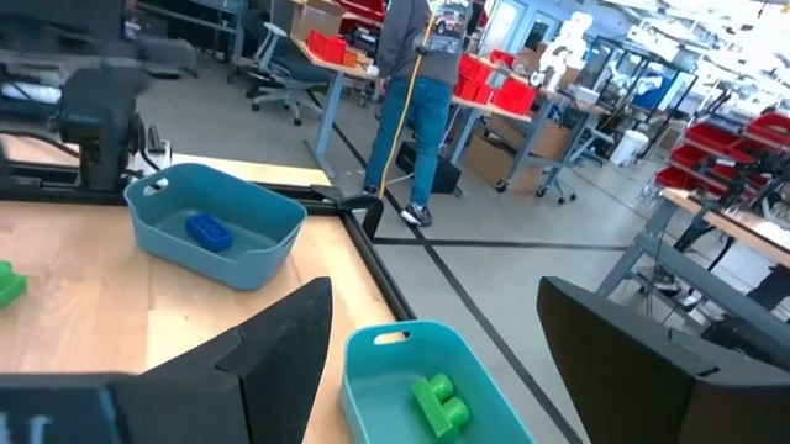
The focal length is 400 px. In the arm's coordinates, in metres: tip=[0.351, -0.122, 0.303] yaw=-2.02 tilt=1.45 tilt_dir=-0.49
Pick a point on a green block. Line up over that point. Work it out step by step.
Green block: pixel (440, 403)
Going straight down, the gripper lands: below the image
Error right in the image ≈ 0.125 m
Error up in the image ≈ 0.196 m
Image right, in the arm's axes = (cos(yaw), sin(yaw)) = (cos(-2.02), sin(-2.02)) = (-0.434, -0.901)
Image up, in the arm's axes = (-sin(yaw), cos(yaw)) = (0.901, -0.434)
Move = error right · image right + error up · image up = 0.125 · (-0.434, -0.901) + 0.196 · (0.901, -0.434) = (0.122, -0.198) m
Target = tip + move = (0.351, -0.122) + (0.122, -0.198) = (0.473, -0.320) m
Distance to move = √(0.122² + (-0.198)²) = 0.233 m
Lined up already (within 0.02 m)? 0.233 ≥ 0.02, so no
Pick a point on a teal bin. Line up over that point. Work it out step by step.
Teal bin: pixel (383, 382)
Going straight down, the gripper lands: below the image
Error right in the image ≈ 0.069 m
Error up in the image ≈ 0.226 m
Image right, in the arm's axes = (cos(yaw), sin(yaw)) = (cos(-2.02), sin(-2.02)) = (-0.434, -0.901)
Image up, in the arm's axes = (-sin(yaw), cos(yaw)) = (0.901, -0.434)
Move = error right · image right + error up · image up = 0.069 · (-0.434, -0.901) + 0.226 · (0.901, -0.434) = (0.174, -0.160) m
Target = tip + move = (0.351, -0.122) + (0.174, -0.160) = (0.525, -0.282) m
Distance to move = √(0.174² + (-0.160)²) = 0.236 m
Lined up already (within 0.02 m)? 0.236 ≥ 0.02, so no
